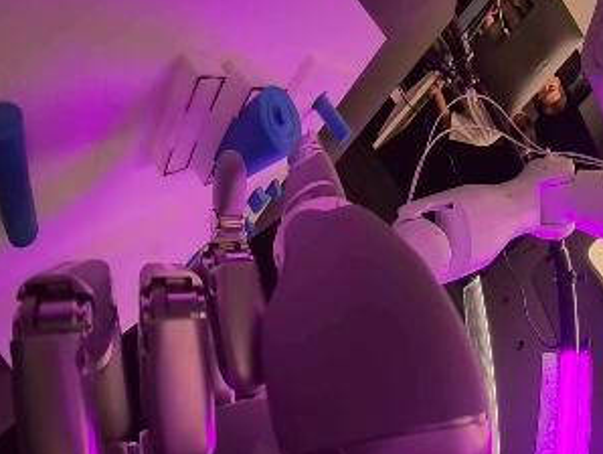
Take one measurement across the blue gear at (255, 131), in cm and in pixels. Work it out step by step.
Actual span ≈ 3.4 cm
Endpoints: (234, 116), (287, 154)
Apparent span = √((287 − 234)² + (154 − 116)²) = 65 px
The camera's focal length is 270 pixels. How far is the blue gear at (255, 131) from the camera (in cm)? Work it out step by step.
Depth = focal length × actual span ÷ apparent span = 270 × 3.4 ÷ 65 = 14.1 cm
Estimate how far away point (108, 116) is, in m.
0.098
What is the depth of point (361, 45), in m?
0.244
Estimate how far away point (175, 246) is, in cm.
26.3
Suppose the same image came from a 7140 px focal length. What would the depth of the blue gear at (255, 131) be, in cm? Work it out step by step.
Depth = focal length × actual span ÷ apparent span = 7140 × 3.4 ÷ 65 = 373.5 cm
